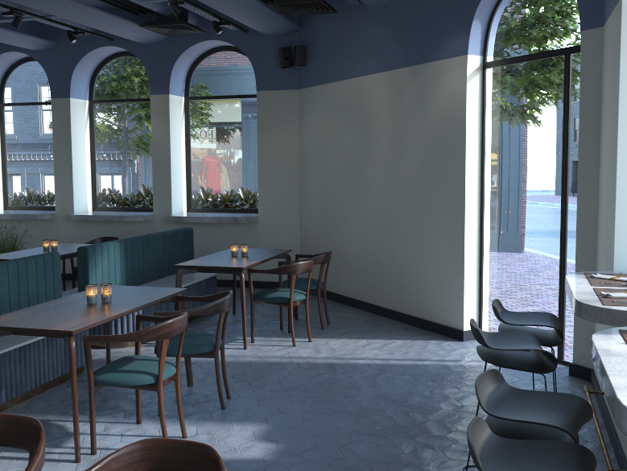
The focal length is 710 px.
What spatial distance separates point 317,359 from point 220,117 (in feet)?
16.9

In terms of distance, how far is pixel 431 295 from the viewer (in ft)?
23.6

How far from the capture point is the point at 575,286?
12.9 ft

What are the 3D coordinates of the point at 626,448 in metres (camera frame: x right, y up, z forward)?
(1.68, -1.14, 3.82)

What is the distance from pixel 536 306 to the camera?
6242mm

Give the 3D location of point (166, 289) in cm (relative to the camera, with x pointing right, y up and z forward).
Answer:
(-110, -40, 536)

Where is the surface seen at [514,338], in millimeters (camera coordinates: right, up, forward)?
(1072, -549, 3800)

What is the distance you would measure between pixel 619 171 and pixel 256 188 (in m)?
6.45

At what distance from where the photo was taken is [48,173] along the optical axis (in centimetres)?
1117

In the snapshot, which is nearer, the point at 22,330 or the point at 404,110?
the point at 22,330

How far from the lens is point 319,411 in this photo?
16.1 ft

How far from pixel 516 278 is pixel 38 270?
4.12 m

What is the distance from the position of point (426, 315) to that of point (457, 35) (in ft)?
9.05

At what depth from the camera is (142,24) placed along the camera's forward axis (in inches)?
392

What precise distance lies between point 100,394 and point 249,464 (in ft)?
5.78

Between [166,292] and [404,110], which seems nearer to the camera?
[166,292]

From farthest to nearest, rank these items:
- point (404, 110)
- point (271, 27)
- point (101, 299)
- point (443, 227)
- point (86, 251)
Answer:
1. point (271, 27)
2. point (404, 110)
3. point (443, 227)
4. point (86, 251)
5. point (101, 299)

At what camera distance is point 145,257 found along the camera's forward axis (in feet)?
24.6

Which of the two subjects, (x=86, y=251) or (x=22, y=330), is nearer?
(x=22, y=330)

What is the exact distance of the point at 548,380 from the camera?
5541 mm

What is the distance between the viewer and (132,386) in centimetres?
423

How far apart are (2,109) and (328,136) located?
5702 millimetres

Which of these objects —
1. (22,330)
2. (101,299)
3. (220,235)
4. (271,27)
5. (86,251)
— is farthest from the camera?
(220,235)
